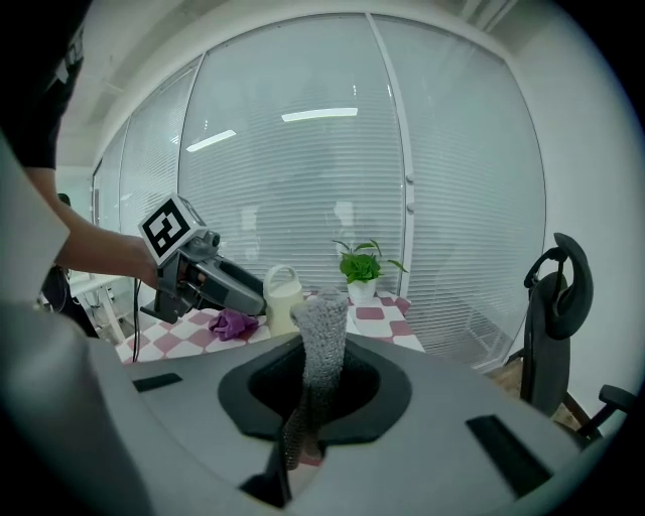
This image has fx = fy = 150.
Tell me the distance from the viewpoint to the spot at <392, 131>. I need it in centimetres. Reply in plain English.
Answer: The distance from the camera to the spot at <392, 131> is 46.8 centimetres.
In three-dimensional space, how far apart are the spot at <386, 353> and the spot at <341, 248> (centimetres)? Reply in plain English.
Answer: Taking depth into account, the spot at <386, 353> and the spot at <341, 248> are 53.6 centimetres apart.
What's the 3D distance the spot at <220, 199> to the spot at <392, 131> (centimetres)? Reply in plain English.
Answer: The distance separating the spot at <220, 199> and the spot at <392, 131> is roughly 79.0 centimetres.
